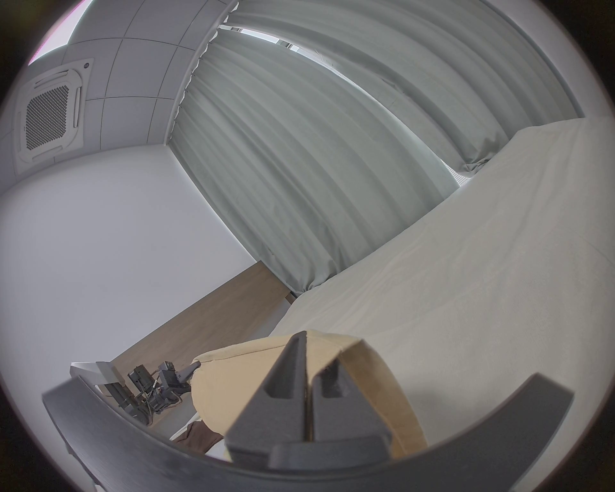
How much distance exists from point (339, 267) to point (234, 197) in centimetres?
105.7

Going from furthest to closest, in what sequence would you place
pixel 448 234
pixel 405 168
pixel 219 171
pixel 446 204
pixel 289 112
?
pixel 219 171 > pixel 289 112 > pixel 405 168 > pixel 446 204 > pixel 448 234

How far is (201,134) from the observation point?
125.3 cm

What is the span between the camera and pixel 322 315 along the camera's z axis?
72.6 cm

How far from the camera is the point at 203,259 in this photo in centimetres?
120.7

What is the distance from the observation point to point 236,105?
100.8cm

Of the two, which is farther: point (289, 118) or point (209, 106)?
point (209, 106)

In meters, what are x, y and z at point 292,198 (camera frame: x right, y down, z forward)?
(-0.102, -0.335, 1.134)

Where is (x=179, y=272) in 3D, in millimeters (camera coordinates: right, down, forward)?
(-930, 191, 1016)

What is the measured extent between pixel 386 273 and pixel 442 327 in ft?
1.247

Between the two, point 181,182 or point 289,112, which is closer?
point 289,112

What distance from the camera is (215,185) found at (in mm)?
1384

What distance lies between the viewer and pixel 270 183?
113.7cm

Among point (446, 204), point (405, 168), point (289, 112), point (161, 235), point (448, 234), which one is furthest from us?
point (161, 235)

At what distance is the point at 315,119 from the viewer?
856 mm

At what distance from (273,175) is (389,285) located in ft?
3.363

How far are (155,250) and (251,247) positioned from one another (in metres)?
0.790

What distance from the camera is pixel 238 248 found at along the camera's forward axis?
1497 millimetres

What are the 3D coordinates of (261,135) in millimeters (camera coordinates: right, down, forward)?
(-327, -784, 1014)

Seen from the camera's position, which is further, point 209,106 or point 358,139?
point 209,106

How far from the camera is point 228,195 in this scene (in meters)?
1.363

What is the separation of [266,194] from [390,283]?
1.062 meters

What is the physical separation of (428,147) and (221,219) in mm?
1729
